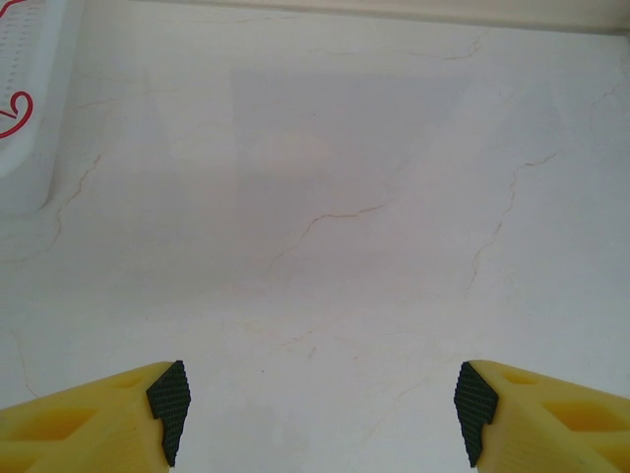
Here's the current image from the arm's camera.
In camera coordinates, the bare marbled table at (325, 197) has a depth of fifteen inches.
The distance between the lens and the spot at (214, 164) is fifteen inches.
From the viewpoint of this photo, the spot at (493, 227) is fifteen inches away.
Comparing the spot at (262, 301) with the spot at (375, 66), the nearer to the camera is the spot at (262, 301).
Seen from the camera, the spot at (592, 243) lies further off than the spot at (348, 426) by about four inches.
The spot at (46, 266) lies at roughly twelve inches from the camera.
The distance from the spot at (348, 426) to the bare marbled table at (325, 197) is eight inches.
